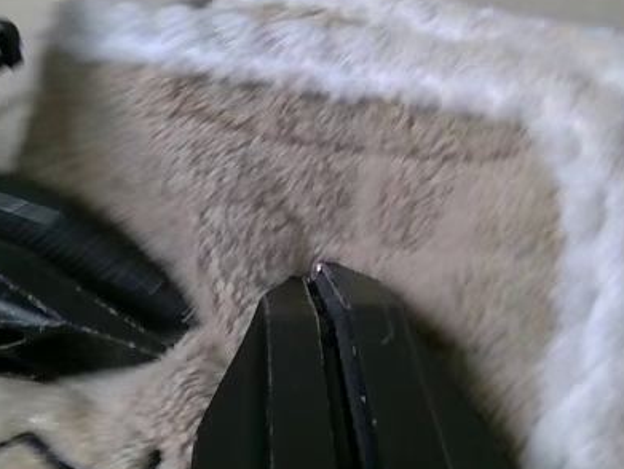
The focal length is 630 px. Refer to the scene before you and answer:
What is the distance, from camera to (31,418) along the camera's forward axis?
99 millimetres

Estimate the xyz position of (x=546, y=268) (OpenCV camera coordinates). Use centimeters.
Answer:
(3.0, 0.5, 8.4)

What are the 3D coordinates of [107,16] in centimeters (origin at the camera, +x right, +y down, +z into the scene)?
(-4.4, -4.7, 13.4)

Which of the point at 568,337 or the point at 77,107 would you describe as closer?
the point at 568,337

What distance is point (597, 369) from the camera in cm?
7.6

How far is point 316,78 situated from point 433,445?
0.07 metres

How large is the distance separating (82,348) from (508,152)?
0.233 ft

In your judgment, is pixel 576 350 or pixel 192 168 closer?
pixel 576 350

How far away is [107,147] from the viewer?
0.12 m

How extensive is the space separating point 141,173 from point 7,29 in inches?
1.93

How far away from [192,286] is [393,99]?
0.149 feet

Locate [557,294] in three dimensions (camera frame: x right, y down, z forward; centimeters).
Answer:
(3.1, 0.8, 8.2)

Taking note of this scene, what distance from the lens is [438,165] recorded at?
0.324 ft

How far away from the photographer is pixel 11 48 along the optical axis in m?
0.13

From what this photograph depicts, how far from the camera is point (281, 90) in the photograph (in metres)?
0.11

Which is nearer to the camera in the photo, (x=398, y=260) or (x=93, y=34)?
(x=398, y=260)

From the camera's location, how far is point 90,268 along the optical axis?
0.11 m

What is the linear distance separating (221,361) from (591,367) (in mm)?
50

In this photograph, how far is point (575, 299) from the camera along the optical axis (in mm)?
81

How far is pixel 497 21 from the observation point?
0.11m

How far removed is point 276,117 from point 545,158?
44 millimetres
